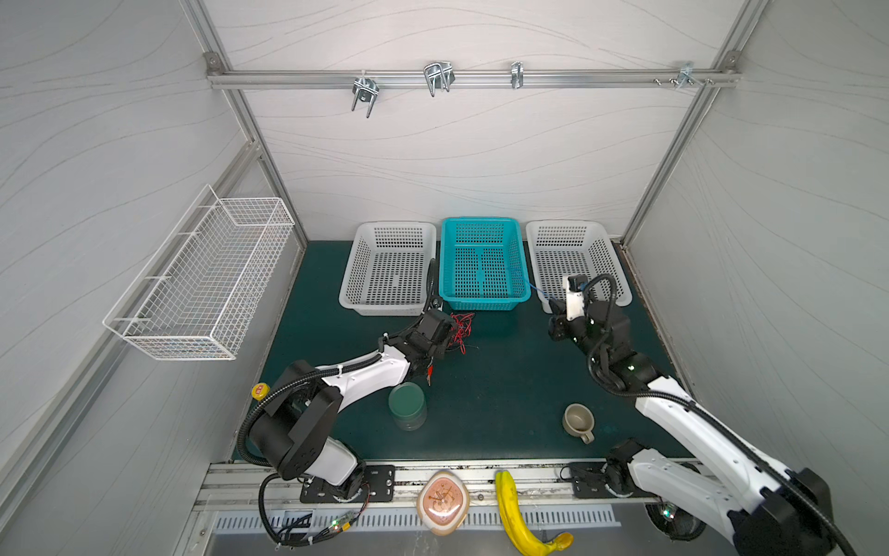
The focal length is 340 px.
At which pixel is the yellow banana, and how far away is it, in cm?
(508, 503), 67.9 cm
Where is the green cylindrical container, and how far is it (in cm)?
(408, 408), 75.2 cm
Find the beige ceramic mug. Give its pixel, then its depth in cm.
(579, 419), 84.1 cm
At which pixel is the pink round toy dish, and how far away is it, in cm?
(444, 502), 70.4 cm
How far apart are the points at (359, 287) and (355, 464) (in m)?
0.54
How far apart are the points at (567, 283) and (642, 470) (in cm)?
36.3
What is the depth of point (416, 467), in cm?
78.7
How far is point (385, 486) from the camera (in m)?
0.75
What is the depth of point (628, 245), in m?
1.27
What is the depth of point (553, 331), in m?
0.72
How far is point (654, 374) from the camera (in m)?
0.56
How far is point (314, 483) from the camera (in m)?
0.75
